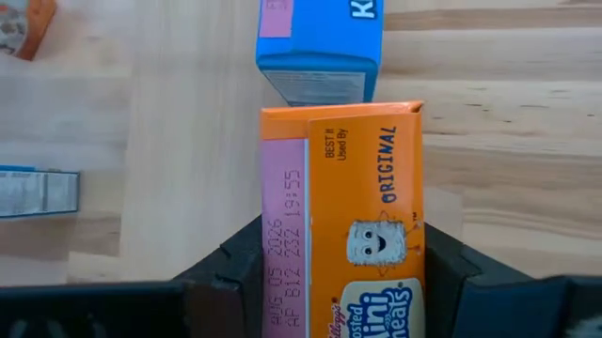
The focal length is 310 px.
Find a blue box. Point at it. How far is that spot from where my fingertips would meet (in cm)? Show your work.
Where the fingertips would meet: at (336, 221), depth ≈ 10.9 cm
Blue box: at (320, 42), depth ≈ 10.1 cm
Forward = object depth − fingertip depth = 10.1 − 10.9 = -0.8 cm
Right of the fingertips ≈ -0.6 cm
Down from the fingertips ≈ -6.0 cm
Distance = √(forward² + right² + down²) = √((-0.8)² + (-0.6)² + (-6.0)²) = 6.1 cm
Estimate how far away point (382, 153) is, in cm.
7.1
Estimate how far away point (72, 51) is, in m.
0.32
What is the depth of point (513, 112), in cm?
24.3
